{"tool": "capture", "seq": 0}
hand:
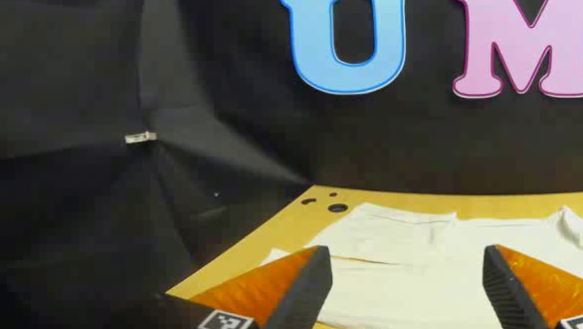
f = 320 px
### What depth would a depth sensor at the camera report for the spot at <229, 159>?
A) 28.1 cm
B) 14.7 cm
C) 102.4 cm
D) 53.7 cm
C

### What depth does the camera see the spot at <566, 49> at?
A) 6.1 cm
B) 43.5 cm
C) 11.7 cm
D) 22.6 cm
B

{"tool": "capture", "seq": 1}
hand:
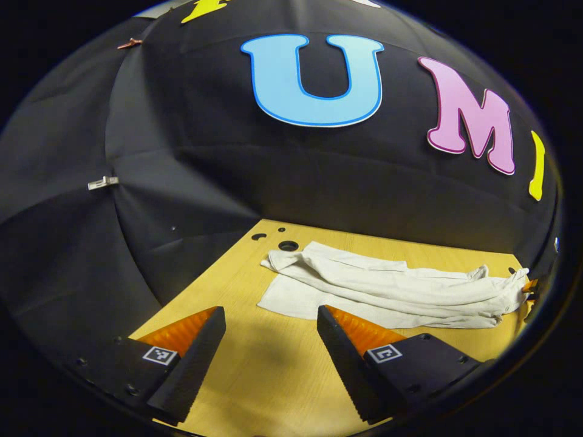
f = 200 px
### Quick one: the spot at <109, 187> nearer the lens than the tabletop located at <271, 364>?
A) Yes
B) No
B

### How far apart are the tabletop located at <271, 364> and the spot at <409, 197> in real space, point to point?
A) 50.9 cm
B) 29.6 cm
A

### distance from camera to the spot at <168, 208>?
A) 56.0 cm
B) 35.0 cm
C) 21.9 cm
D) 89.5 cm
A

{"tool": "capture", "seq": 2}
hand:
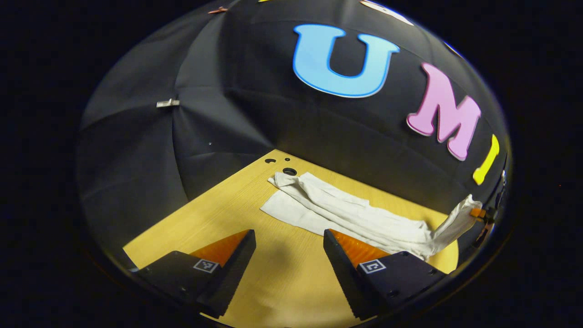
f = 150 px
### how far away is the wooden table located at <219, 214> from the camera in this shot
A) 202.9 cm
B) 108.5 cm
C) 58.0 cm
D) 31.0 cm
D

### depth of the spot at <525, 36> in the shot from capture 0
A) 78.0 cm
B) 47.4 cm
B

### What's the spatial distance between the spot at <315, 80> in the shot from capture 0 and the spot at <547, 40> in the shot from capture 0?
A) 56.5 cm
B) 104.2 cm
A

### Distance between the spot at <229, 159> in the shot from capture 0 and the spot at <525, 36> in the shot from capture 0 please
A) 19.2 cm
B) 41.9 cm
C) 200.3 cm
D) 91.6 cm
D

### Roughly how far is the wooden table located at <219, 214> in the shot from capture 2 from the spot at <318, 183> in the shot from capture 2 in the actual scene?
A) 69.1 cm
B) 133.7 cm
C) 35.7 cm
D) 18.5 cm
C

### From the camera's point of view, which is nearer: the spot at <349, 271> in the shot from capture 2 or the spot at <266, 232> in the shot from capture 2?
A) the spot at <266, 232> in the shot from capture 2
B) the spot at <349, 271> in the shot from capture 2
B

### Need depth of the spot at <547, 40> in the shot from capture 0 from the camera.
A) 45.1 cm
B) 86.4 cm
A

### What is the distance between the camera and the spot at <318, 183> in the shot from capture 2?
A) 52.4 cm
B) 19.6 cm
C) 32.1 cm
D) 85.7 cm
A

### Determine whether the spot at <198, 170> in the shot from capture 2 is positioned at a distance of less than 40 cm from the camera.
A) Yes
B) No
B

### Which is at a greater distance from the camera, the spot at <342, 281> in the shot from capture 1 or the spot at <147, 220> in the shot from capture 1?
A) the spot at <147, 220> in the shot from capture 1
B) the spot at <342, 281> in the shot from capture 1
A

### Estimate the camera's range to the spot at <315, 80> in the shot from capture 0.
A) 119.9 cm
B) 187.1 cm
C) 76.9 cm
C

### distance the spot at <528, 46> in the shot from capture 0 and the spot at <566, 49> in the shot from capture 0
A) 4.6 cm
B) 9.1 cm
B

